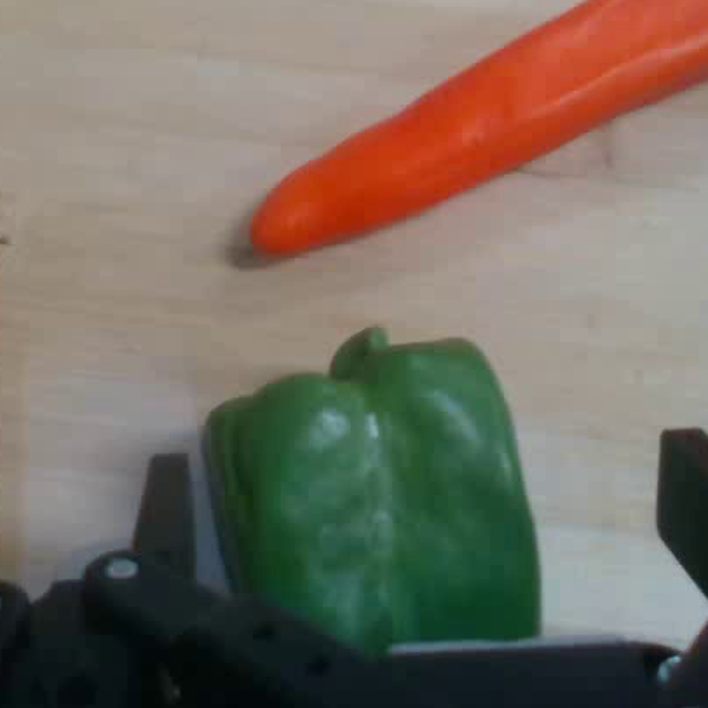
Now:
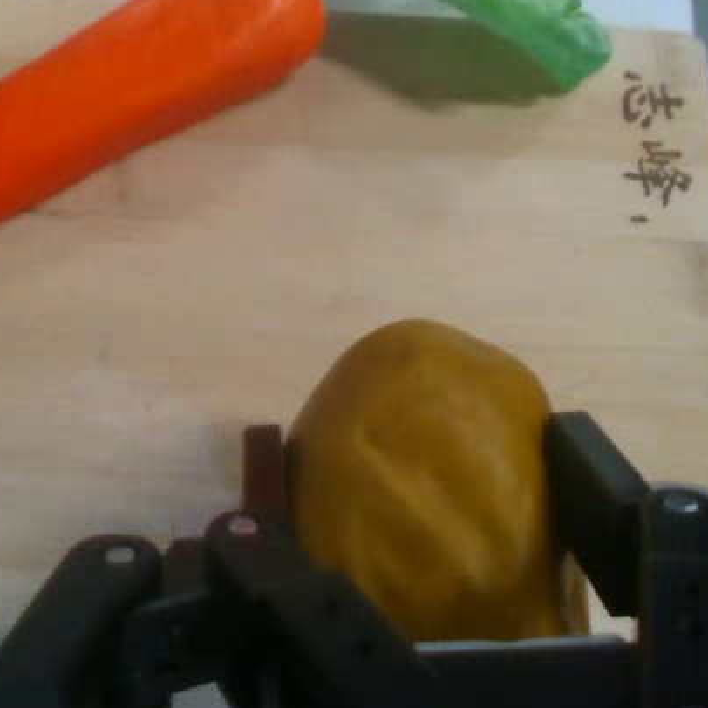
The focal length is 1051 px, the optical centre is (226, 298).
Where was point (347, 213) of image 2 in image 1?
out of view
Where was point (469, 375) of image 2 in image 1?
out of view
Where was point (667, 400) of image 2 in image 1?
out of view
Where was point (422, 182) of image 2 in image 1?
out of view
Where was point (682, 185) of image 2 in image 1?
out of view
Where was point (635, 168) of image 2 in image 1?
out of view
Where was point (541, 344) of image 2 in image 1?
out of view
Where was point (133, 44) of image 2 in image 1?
[663, 4]
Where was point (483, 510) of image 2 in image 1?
out of view
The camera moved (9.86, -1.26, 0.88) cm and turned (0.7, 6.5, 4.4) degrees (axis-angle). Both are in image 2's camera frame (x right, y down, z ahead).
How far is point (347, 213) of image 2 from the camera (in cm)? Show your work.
Match in image 1: out of view, so can't triangulate
Depth by eye ≈ 30.6 cm
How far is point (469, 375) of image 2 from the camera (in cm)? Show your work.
Match in image 1: out of view, so can't triangulate
Depth by eye ≈ 18.1 cm
